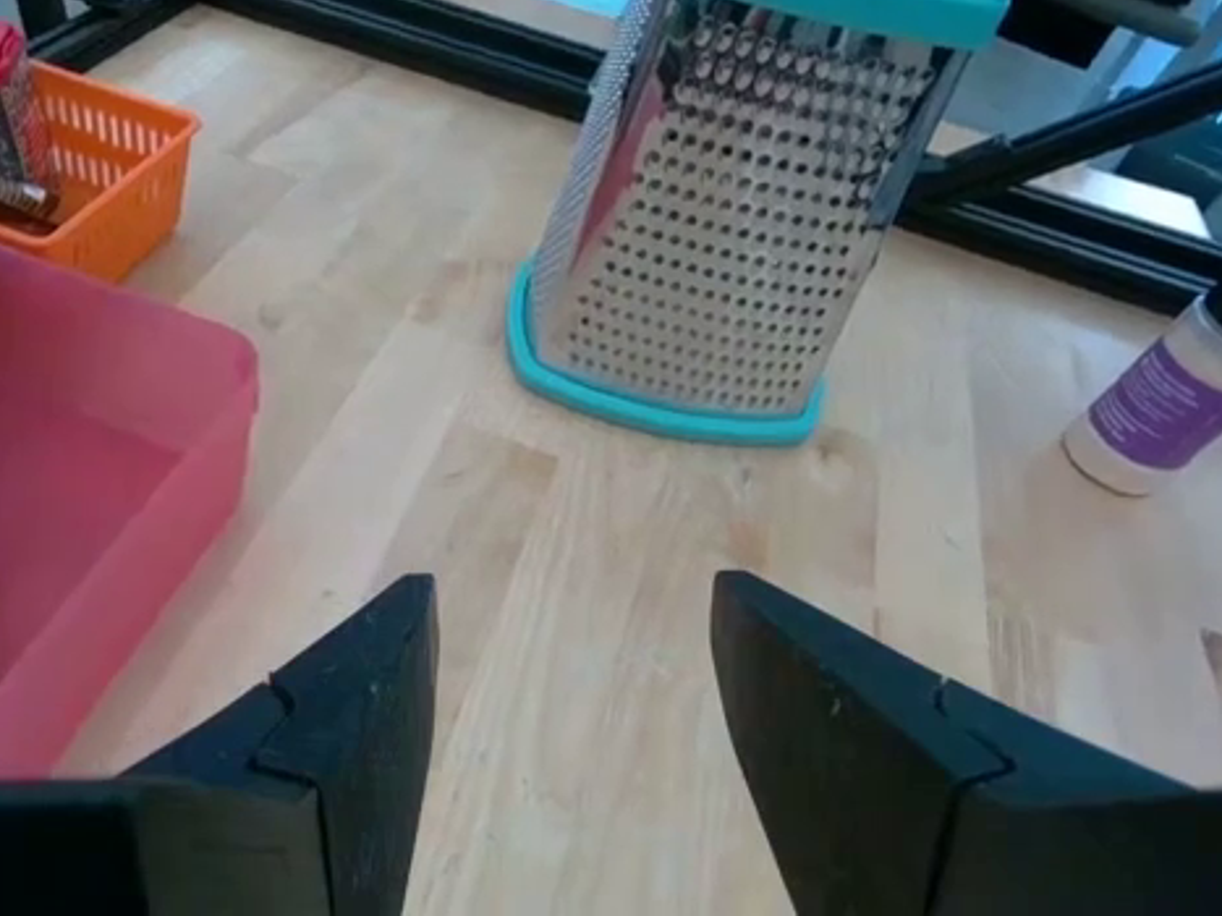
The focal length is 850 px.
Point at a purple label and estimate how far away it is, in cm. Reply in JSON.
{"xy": [1160, 414], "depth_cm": 37.5}
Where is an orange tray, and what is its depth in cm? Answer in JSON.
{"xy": [121, 134], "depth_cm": 39.6}
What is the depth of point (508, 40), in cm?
58.0
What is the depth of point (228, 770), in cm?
6.0
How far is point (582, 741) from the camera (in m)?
0.283
